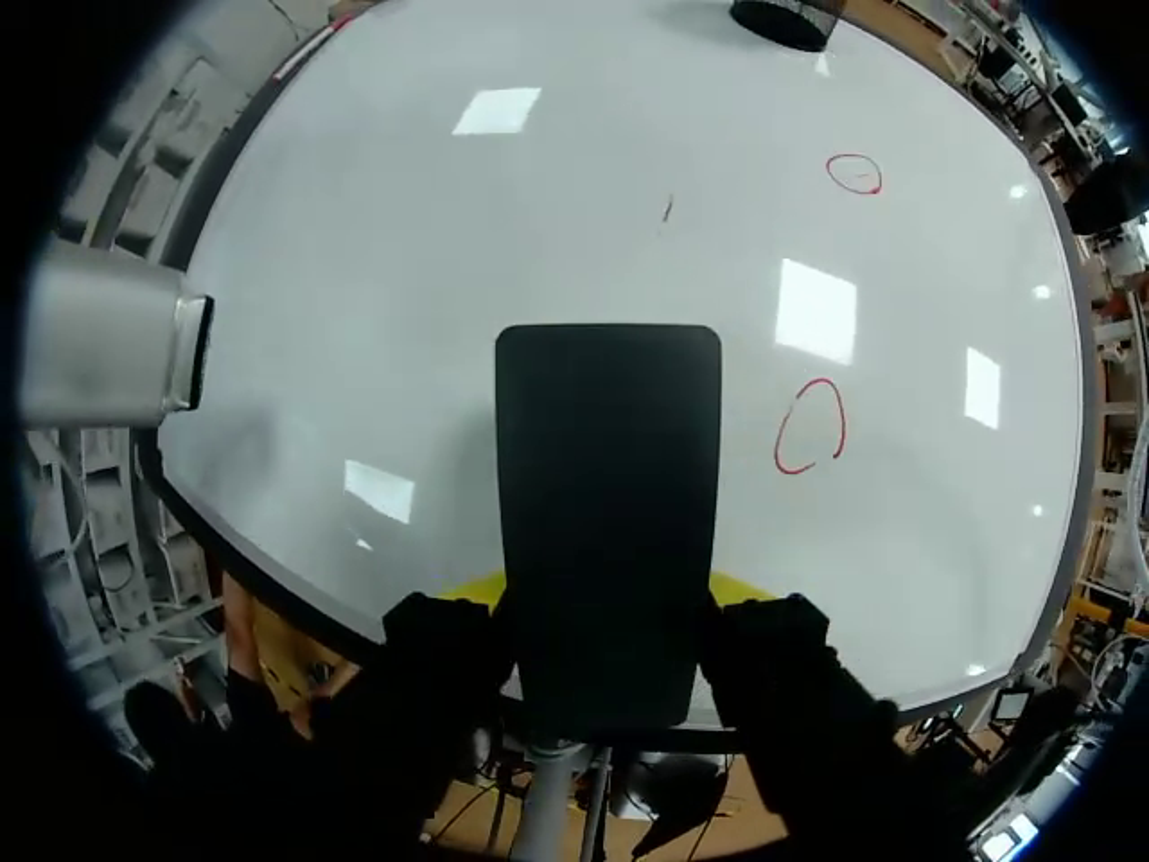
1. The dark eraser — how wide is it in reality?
0.049 m
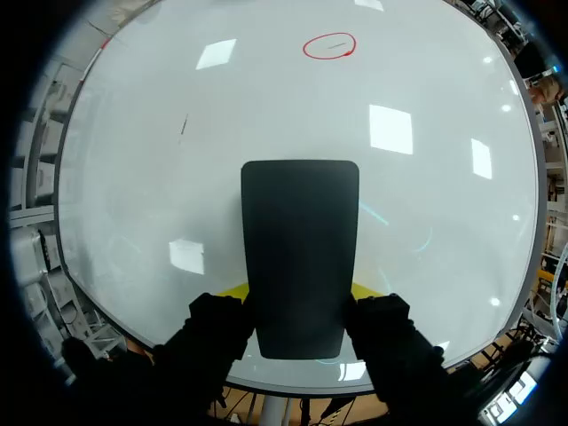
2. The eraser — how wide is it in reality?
0.049 m
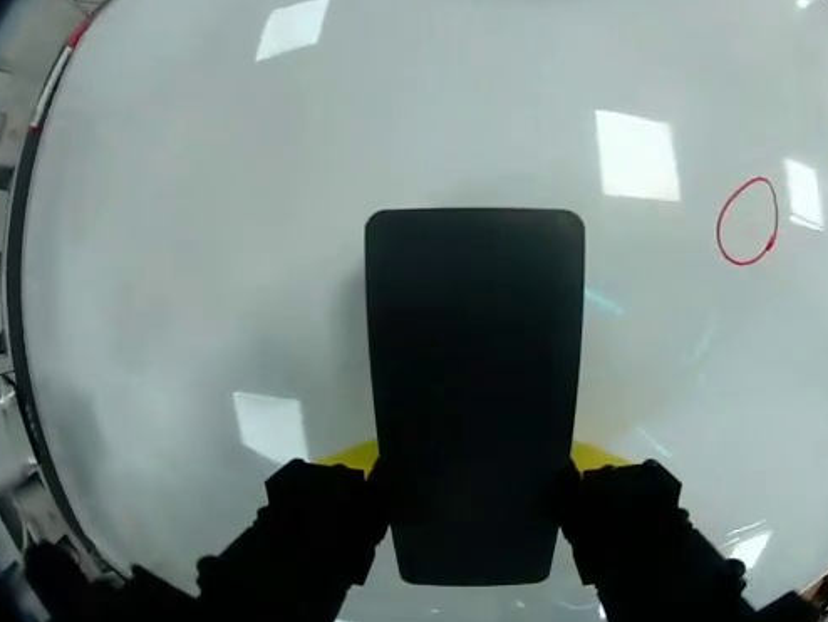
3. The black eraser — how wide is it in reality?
0.049 m
